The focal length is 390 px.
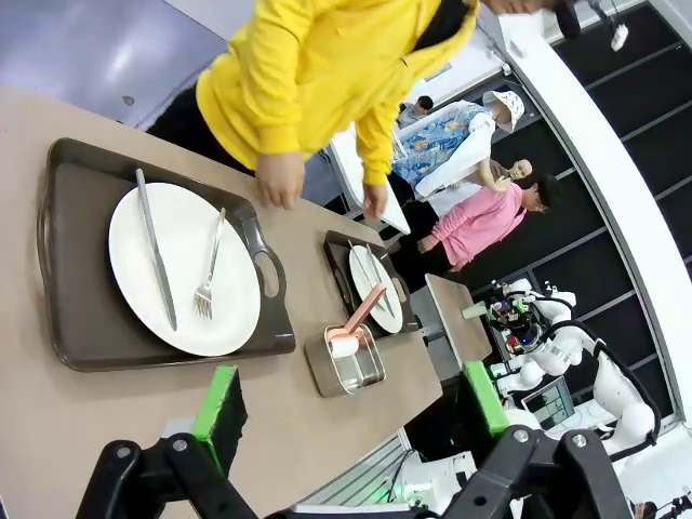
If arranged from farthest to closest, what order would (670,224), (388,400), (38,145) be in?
(670,224) > (388,400) > (38,145)

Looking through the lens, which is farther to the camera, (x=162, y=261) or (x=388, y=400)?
(x=388, y=400)

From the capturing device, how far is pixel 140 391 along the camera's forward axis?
1.221 ft

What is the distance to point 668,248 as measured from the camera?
3366 mm

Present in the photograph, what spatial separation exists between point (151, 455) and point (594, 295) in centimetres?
495.5

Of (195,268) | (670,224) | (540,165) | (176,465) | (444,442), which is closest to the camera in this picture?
(176,465)

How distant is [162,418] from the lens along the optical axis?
14.97 inches

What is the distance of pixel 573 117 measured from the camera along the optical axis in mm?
4141

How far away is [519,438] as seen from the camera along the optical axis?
0.300 feet

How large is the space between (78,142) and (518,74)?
5723 mm

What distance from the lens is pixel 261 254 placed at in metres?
0.694

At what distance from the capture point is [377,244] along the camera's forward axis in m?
1.269

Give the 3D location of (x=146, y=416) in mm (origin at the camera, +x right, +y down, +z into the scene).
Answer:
(-213, 162, 363)

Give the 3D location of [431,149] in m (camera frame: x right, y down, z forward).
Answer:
(0.493, -0.660, 2.133)

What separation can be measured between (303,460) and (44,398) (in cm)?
37.7

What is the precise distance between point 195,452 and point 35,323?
13.15 inches

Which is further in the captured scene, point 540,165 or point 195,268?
point 540,165

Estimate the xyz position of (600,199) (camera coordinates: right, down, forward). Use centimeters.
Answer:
(304.8, -79.1, 395.4)

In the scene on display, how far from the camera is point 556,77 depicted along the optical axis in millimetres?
4281

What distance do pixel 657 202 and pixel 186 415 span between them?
4.991m

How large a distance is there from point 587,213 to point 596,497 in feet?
16.555

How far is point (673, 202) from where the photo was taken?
337.2cm
